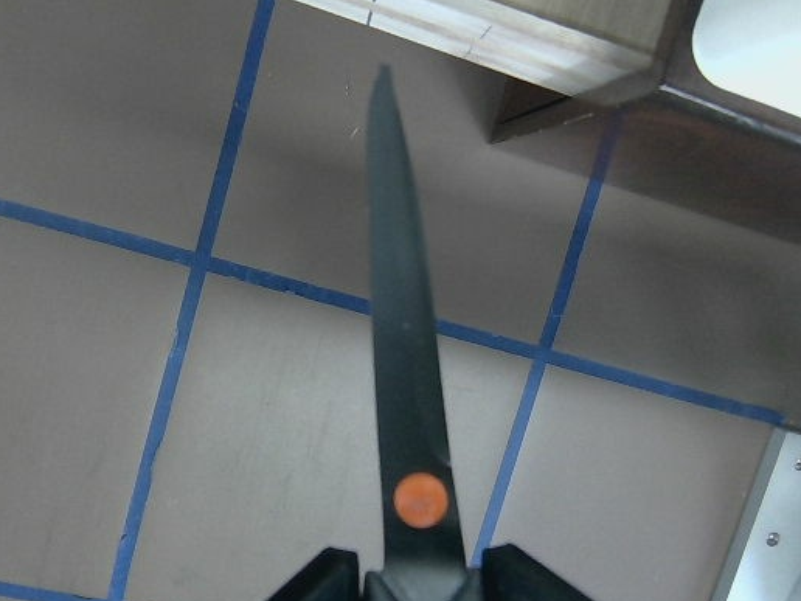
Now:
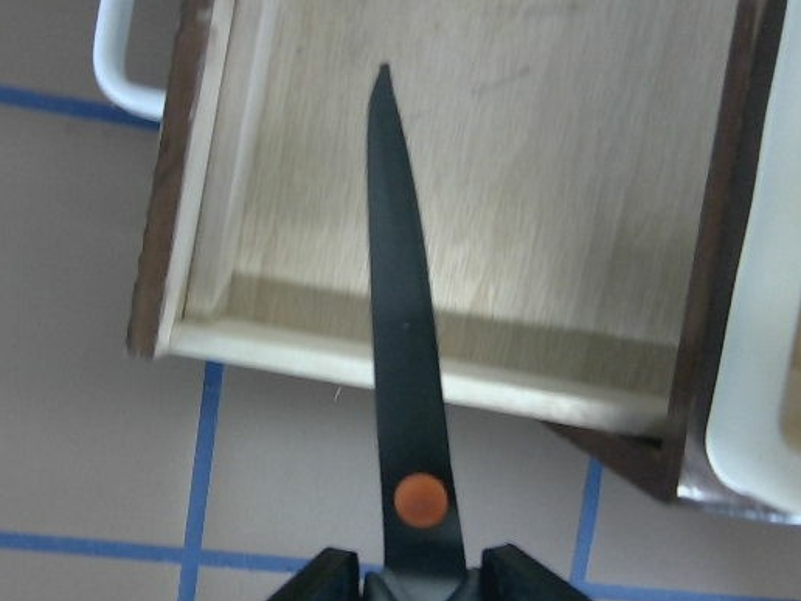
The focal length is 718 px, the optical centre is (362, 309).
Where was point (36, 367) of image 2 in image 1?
[94, 23]
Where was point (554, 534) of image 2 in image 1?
[532, 275]
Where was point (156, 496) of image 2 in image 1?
[184, 167]
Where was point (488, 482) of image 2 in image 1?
[481, 214]
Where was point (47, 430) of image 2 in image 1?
[95, 85]
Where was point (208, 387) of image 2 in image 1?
[246, 74]
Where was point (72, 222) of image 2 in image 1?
out of view
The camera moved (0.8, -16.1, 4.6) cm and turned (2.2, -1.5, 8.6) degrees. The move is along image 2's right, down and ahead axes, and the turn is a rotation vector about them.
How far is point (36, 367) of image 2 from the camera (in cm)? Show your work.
Same point in image 1: (94, 23)
Lens distortion: small
With the camera's turn undone = (94, 23) rotated by (-2.2, 1.5, -8.6) degrees = (82, 98)
Parallax in y = 98 - 367 = -269 px
Pixels from centre = 98 - 309 = -211 px
Depth = (focal length * move down - pixels from centre * move ahead) / parallax = (718 * (-16.1) - (-211) * 4.6) / (-269) = (-11559.8 - (-970.6)) / (-269) = -10589.2 / (-269) = 39.4 cm
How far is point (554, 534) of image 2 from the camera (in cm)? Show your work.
Same point in image 1: (532, 275)
Lens distortion: small
With the camera's turn undone = (532, 275) rotated by (-2.2, 1.5, -8.6) degrees = (547, 276)
Parallax in y = 276 - 534 = -258 px
Pixels from centre = 276 - 309 = -33 px
Depth = (focal length * move down - pixels from centre * move ahead) / parallax = (718 * (-16.1) - (-33) * 4.6) / (-258) = (-11559.8 - (-151.8)) / (-258) = -11408 / (-258) = 44.2 cm
